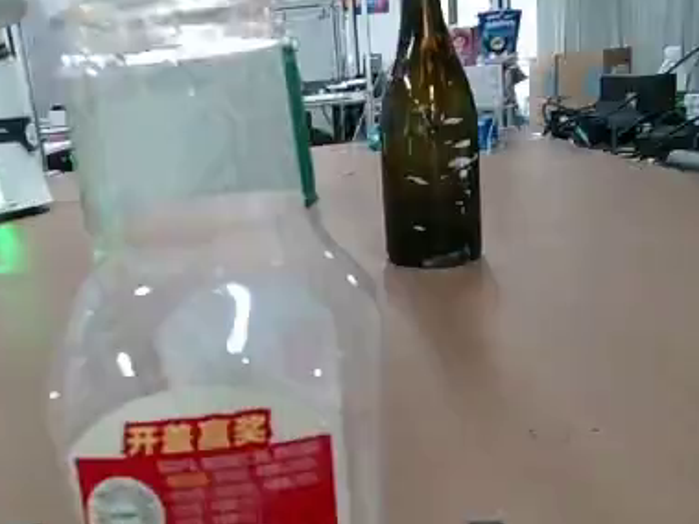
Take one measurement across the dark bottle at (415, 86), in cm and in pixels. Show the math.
Actual size ≈ 6.6 cm
Edge pixels: (387, 87), (466, 85)
Apparent size = √((466 - 387)² + (87 - 85)²) = 79 px
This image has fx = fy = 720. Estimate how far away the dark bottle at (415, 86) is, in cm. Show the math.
Depth = focal length · actual size / apparent size = 720 · 6.6 / 79 = 60.2 cm
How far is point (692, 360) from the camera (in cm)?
39.2
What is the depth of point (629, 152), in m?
1.229
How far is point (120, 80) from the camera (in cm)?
10.5
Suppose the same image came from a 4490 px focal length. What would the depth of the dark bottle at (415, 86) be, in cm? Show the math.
Depth = focal length · actual size / apparent size = 4490 · 6.6 / 79 = 375.1 cm
